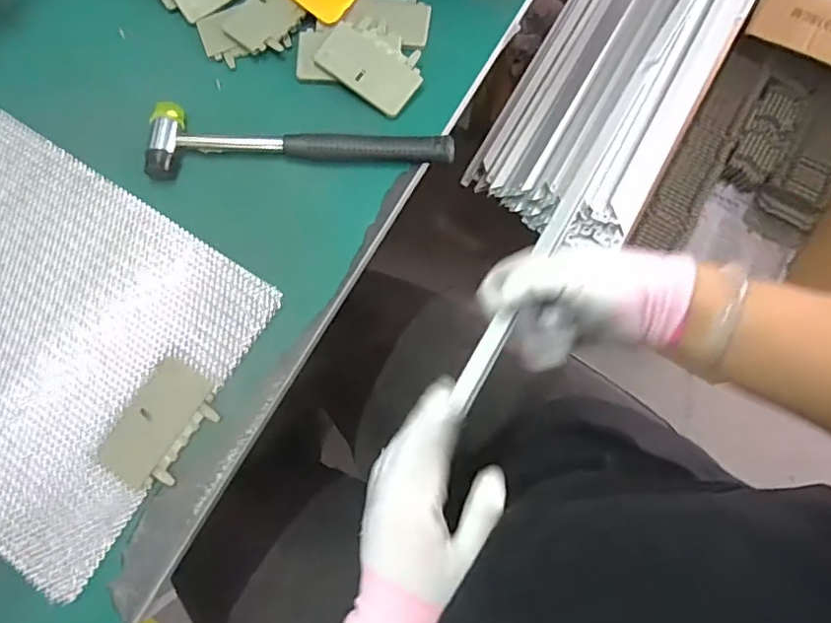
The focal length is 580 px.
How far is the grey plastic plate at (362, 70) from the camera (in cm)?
47.4
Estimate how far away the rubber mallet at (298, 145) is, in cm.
46.2
